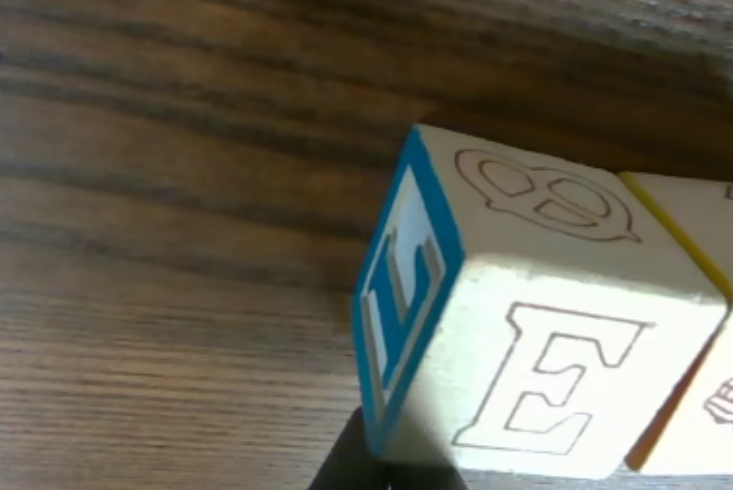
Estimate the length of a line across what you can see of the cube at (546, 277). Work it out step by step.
Physical span ≈ 3.8 cm
Edge pixels: (498, 470), (574, 165)
Span in the image = √((574 - 498)² + (470 - 165)²) = 314 px
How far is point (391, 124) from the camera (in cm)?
8.1
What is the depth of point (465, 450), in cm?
7.0
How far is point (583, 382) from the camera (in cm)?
6.6
